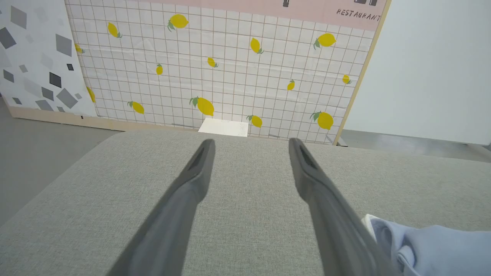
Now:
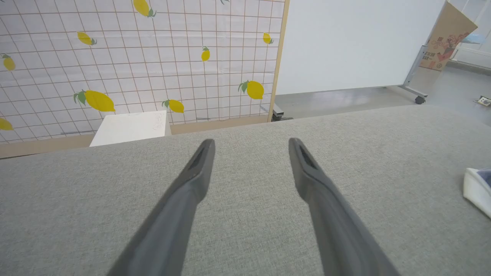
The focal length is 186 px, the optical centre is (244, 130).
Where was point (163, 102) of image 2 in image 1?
[248, 116]
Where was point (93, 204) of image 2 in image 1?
[241, 163]
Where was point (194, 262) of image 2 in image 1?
[303, 203]
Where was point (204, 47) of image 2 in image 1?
[291, 80]
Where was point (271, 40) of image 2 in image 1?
[349, 81]
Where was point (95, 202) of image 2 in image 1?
[242, 163]
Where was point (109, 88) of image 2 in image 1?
[215, 99]
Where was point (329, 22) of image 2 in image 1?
[409, 71]
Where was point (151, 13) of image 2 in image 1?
[260, 51]
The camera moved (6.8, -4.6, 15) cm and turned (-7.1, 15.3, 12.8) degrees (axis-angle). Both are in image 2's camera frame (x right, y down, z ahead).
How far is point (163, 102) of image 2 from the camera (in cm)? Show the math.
Match in image 1: (248, 116)
Lens distortion: small
Without the rotation = (248, 116) rotated by (7.1, -15.3, -12.8) degrees = (191, 97)
Disparity in x = 191 − 163 = 28 px
Pixels from centre = 191 − 244 = -53 px
Depth = (focal length × move right − pixels from centre × move ahead) ÷ disparity = (186 × 6.8 − (-53) × 15) ÷ 28 = (1264.8 − (-795)) ÷ 28 = 2059.8 ÷ 28 = 73.6 cm
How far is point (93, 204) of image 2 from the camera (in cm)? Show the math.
Match in image 1: (241, 163)
Lens distortion: too large to triangulate
Estimated depth ≈ 18.1 cm
